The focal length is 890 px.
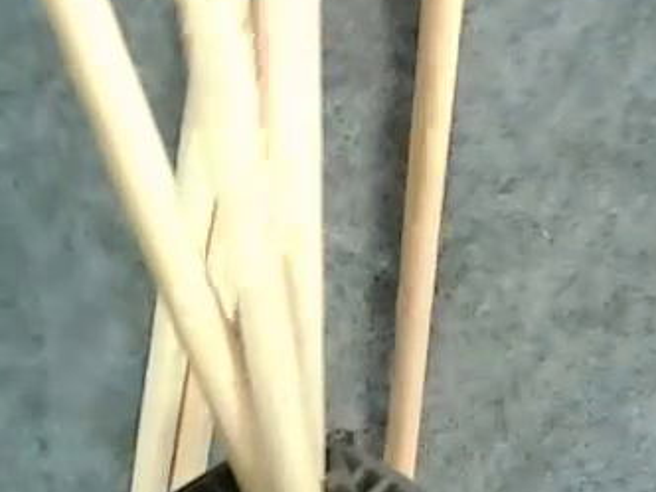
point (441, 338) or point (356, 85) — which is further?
point (441, 338)

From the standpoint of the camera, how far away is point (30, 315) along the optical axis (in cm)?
12.7

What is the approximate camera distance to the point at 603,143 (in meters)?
0.14

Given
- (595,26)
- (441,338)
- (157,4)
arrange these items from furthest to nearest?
1. (441,338)
2. (595,26)
3. (157,4)

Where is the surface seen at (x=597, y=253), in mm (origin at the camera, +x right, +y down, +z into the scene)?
(46, 1, 154)

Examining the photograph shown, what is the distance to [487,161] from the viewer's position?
13.8 centimetres

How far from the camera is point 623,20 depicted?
0.437 ft

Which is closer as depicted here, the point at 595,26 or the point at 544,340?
the point at 595,26

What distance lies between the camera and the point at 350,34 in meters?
0.12

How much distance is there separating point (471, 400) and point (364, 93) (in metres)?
0.07

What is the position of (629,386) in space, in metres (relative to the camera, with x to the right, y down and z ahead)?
(0.059, 0.027, 0.173)

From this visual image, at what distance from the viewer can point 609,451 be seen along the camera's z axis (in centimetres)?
18.2

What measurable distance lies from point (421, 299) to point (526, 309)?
0.02 m

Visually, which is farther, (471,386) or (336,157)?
(471,386)

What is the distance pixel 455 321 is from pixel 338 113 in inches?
1.77

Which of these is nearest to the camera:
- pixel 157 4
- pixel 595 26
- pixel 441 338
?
pixel 157 4

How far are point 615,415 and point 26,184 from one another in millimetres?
121

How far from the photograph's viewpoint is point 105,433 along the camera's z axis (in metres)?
0.14

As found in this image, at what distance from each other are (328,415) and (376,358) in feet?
0.04

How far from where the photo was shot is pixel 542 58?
132mm

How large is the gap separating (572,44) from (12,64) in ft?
0.25

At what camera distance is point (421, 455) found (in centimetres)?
16.5

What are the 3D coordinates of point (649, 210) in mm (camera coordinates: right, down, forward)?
(55, -6, 153)
